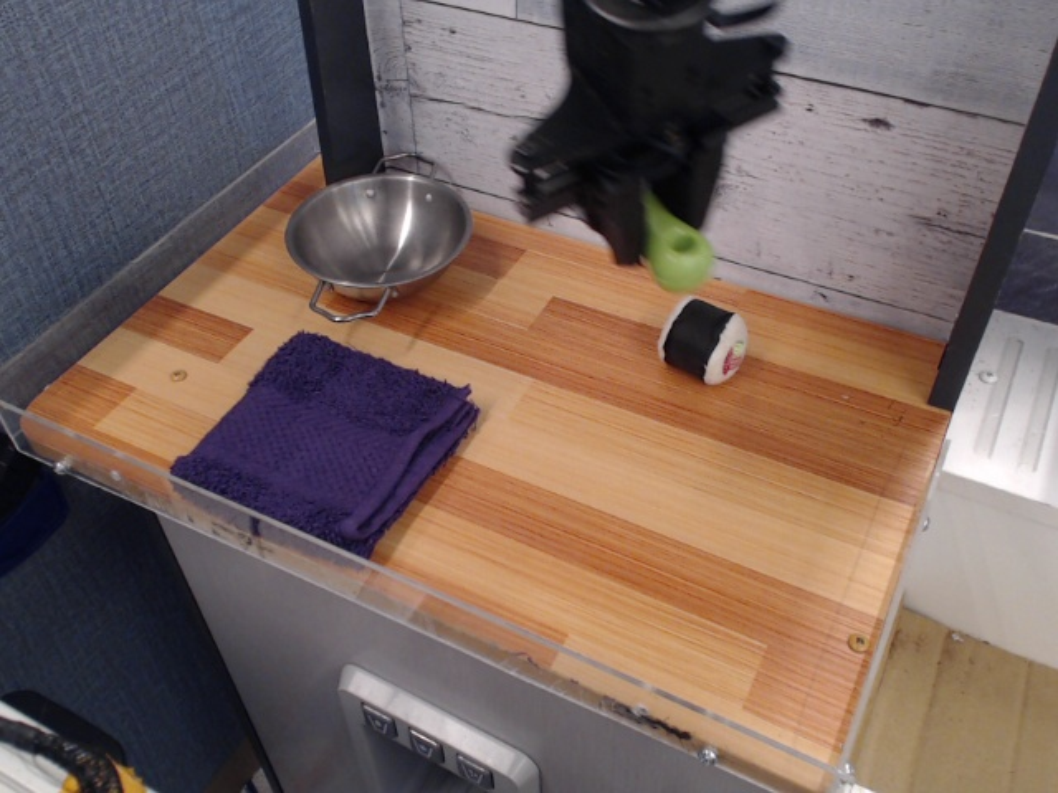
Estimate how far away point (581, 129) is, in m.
0.33
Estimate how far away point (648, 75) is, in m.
0.31
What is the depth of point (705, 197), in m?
0.37
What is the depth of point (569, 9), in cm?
32.3
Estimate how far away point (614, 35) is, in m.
0.30
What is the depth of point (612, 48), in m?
0.31
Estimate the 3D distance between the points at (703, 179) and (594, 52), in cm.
6.4
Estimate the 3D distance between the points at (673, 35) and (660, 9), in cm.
0.8
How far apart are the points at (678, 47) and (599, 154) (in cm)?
4.6
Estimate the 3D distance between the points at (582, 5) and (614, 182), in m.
0.06
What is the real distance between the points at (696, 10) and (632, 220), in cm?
8.5
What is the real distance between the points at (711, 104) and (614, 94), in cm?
4.2
